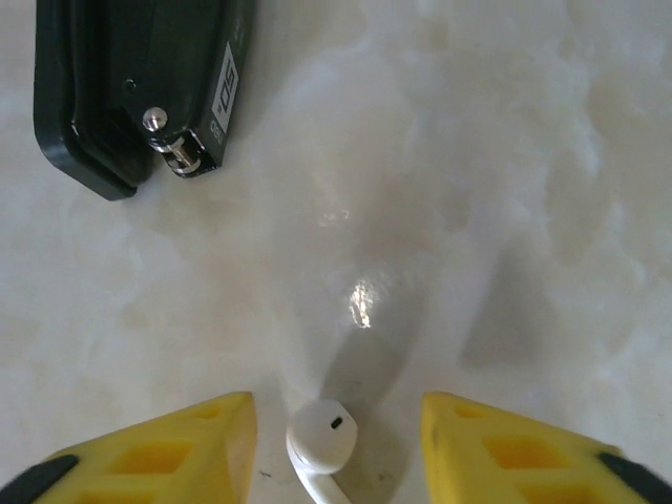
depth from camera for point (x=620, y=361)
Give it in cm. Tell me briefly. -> From the lens, point (x=620, y=361) is about 9.7 cm away.
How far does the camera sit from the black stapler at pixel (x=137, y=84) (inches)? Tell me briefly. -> The camera is separated from the black stapler at pixel (x=137, y=84) by 3.9 in.
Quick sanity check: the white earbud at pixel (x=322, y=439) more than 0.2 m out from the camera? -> nope
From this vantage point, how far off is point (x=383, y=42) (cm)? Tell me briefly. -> The estimated depth of point (x=383, y=42) from the camera is 12.2 cm.
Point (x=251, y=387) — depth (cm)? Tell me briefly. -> The camera sees point (x=251, y=387) at a depth of 10.7 cm.
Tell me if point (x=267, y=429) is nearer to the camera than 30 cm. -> yep
